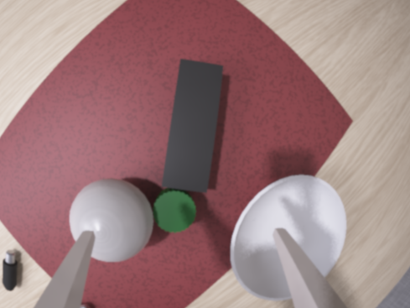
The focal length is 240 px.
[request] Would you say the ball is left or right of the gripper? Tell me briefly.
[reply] Confirmed: left.
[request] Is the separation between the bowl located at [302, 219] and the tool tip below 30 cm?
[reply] yes
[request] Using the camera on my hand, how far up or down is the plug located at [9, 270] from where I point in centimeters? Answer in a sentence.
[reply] I'd say 13.1 cm down.
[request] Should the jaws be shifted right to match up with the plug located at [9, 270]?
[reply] no
